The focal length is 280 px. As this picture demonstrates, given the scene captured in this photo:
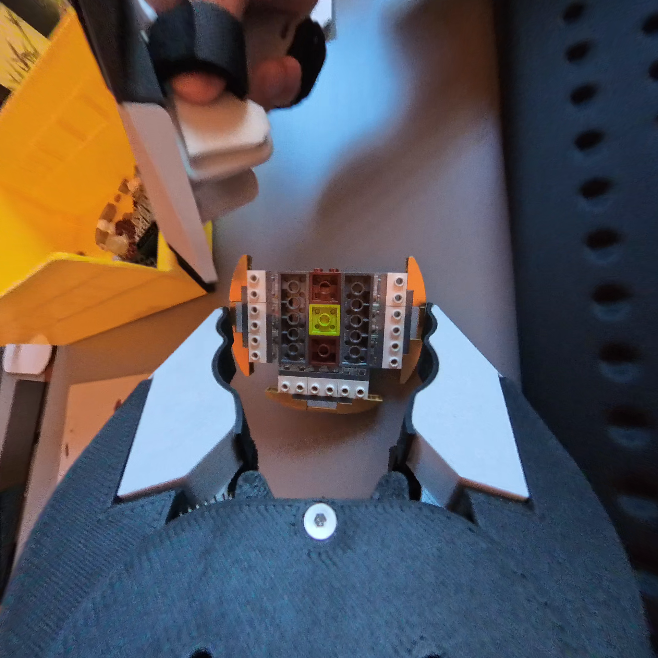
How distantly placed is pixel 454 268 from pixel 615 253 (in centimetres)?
6.1

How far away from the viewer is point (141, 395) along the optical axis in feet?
0.265

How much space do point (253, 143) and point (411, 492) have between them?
17.9 centimetres

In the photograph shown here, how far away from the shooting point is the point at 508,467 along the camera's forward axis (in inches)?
2.46

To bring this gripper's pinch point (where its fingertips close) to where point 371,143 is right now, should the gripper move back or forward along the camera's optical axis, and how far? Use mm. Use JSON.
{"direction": "forward", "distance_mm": 33}

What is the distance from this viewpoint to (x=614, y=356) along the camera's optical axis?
0.098m

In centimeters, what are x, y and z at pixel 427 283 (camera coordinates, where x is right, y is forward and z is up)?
(5.5, 15.4, 2.5)

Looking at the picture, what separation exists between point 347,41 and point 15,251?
0.418m

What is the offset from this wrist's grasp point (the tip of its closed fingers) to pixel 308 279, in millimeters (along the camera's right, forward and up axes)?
(-9, -17, 10)

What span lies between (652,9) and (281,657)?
0.229 m

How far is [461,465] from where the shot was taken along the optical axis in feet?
0.206

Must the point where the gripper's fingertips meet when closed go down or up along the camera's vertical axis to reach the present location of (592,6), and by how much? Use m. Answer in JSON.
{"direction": "up", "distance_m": 0.125}

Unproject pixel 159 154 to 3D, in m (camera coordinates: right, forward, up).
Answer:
(-0.063, 0.103, 0.065)

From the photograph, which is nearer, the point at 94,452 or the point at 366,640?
the point at 366,640

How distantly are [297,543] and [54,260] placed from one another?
18.3 centimetres

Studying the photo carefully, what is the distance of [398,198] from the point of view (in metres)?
0.170

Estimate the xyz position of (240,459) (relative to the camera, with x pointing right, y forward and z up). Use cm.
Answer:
(-2.4, 7.5, -3.5)

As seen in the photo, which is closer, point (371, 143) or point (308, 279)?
point (308, 279)

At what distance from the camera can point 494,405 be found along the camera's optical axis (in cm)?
7.7

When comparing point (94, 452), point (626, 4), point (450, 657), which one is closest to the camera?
point (450, 657)

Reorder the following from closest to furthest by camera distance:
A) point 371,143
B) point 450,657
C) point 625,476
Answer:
point 450,657, point 625,476, point 371,143

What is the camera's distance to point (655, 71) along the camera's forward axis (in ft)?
0.347

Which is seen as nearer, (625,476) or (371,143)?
(625,476)

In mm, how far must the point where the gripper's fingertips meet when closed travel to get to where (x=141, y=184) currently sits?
267

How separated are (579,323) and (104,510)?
0.154m

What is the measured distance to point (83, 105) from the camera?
25.8 cm

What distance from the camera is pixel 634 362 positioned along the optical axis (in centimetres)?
9.5
